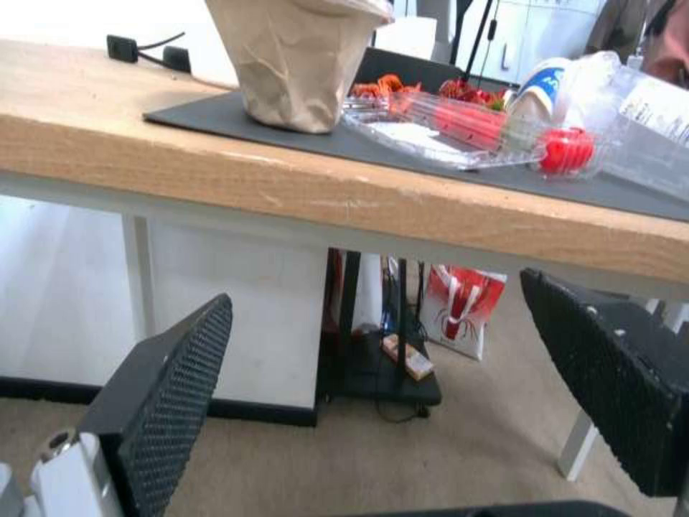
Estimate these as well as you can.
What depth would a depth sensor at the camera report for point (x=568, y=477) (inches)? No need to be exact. 42
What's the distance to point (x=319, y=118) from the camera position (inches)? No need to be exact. 9
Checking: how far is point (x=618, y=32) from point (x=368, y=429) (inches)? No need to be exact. 92
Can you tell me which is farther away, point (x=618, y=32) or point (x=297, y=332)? point (x=618, y=32)
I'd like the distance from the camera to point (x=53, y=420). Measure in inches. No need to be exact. 37
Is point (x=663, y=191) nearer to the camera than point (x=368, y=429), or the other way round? point (x=663, y=191)
